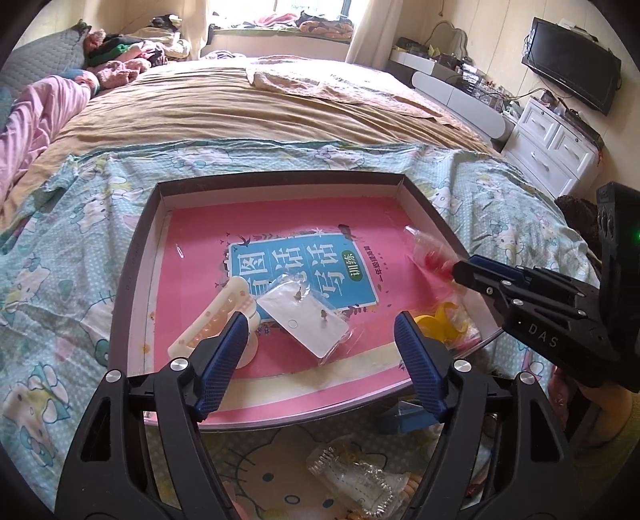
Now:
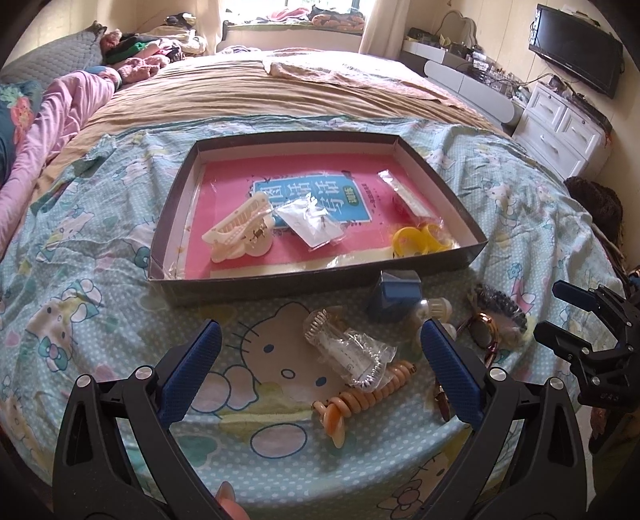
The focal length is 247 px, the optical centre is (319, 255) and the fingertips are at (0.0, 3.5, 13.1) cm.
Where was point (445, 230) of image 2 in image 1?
[460, 308]
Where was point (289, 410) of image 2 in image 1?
out of view
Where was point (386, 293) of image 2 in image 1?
[403, 426]
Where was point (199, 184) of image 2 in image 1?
[163, 244]
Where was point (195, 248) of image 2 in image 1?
[162, 347]
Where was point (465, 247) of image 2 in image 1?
[487, 337]
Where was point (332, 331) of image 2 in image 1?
[340, 463]
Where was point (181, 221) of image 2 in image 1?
[141, 305]
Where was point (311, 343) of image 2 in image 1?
[316, 477]
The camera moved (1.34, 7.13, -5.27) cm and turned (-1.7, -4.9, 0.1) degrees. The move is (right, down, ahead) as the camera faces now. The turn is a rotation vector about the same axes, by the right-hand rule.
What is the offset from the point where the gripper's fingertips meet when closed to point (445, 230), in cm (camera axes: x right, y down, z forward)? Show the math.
Same point in image 1: (460, 308)
Lens distortion: too large to triangulate
Depth ≈ 23.5 cm
Right of the camera ≈ 13.2 cm
Down from the camera ≈ -2.6 cm
Offset = (right, down, depth) - fingertips = (13.2, -2.6, 23.5) - (0.0, 3.5, 13.1) = (13.2, -6.1, 10.4) cm
Between the fingers? no
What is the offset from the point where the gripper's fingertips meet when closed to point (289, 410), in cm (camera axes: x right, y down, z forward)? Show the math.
Same point in image 1: out of view, so can't triangulate
Depth ≈ 13.9 cm
Right of the camera ≈ -2.0 cm
Down from the camera ≈ 10.2 cm
Offset = (right, down, depth) - fingertips = (-2.0, 10.2, 13.9) - (0.0, 3.5, 13.1) = (-2.0, 6.7, 0.8) cm
Between the fingers? no
